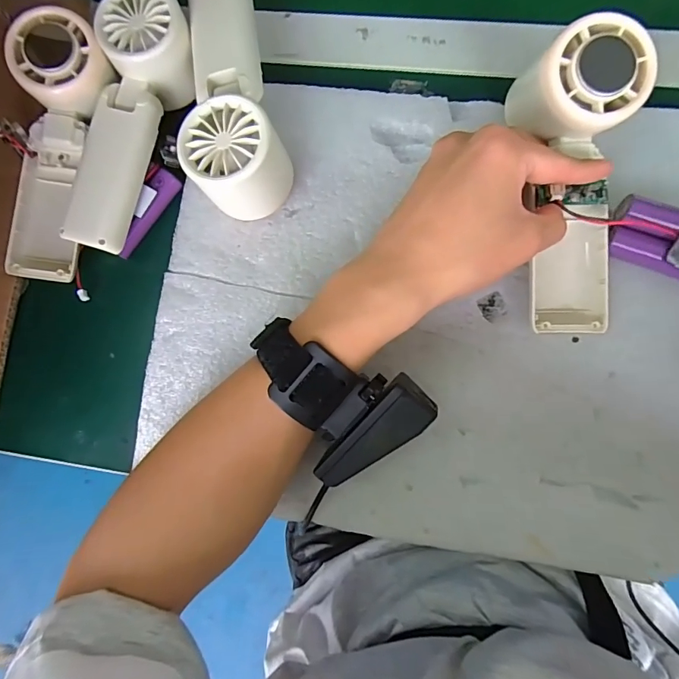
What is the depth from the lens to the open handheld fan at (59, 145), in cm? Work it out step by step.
Opposite edges: (59, 5), (61, 281)
Physical size across the line of sight: about 18.1 cm
Apparent size = sqrt((61 - 59)^2 + (281 - 5)^2) = 276 px
Focal length: about 420 px
Distance = focal length * physical size / apparent size = 420 * 18.1 / 276 = 27.5 cm
